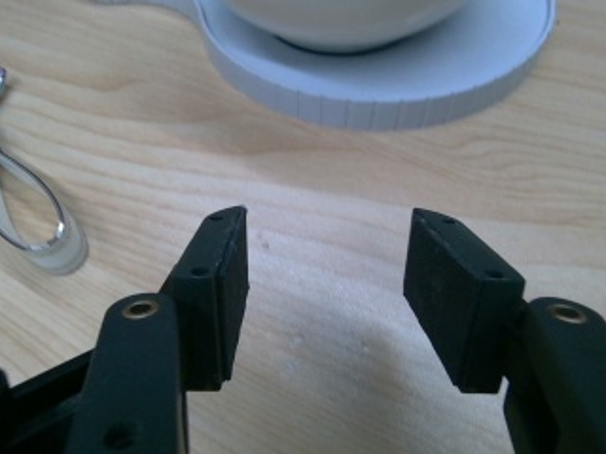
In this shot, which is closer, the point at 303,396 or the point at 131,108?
the point at 303,396

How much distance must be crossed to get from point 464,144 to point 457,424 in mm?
103

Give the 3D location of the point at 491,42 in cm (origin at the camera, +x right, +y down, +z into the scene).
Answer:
(8.0, -7.8, 17.5)

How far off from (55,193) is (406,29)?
0.145 m

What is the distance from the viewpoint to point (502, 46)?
6.86 inches

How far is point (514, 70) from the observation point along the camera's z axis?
0.168m

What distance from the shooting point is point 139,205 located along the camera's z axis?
0.500ft

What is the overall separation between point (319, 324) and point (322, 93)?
0.089m

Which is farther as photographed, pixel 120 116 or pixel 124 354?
pixel 120 116

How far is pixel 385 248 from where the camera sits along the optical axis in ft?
0.461

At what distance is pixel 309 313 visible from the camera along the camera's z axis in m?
0.130

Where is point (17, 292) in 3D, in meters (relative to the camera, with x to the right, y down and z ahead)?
(-0.096, 0.022, 0.135)

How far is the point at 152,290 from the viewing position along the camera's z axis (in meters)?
0.134

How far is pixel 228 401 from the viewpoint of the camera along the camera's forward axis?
11.6 centimetres

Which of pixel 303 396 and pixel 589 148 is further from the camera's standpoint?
pixel 589 148

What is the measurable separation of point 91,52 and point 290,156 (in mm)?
124

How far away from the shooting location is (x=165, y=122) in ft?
0.573

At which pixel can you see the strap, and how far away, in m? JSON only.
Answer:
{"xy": [12, 203], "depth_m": 0.155}
